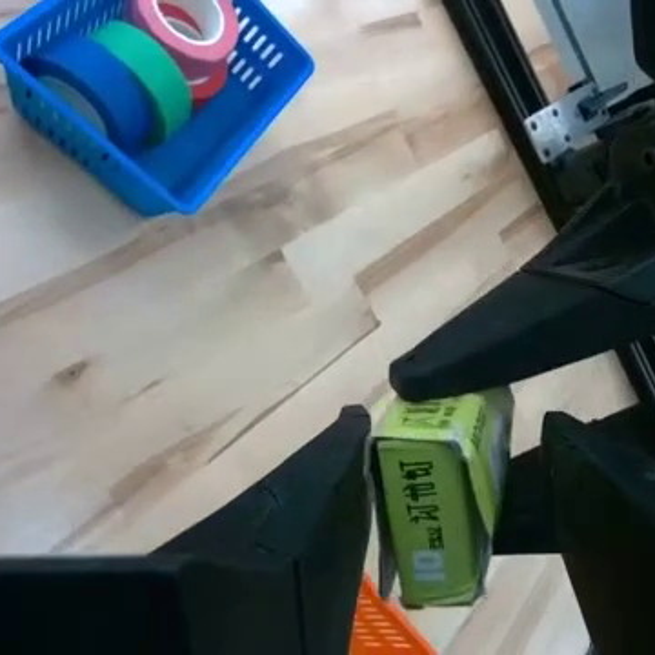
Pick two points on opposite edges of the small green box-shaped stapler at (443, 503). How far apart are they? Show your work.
Physical size ≈ 3.0 cm
Endpoints: (443, 399), (443, 606)
Size in the image = 606 − 399 = 207 px
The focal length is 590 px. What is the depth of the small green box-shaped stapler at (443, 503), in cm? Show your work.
Depth = focal length × physical size / size in the image = 590 × 3.0 / 207 = 8.6 cm
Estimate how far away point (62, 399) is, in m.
0.300
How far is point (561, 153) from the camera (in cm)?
62.5
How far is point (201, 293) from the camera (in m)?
0.360
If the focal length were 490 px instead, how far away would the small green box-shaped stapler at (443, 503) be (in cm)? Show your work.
Depth = focal length × physical size / size in the image = 490 × 3.0 / 207 = 7.1 cm
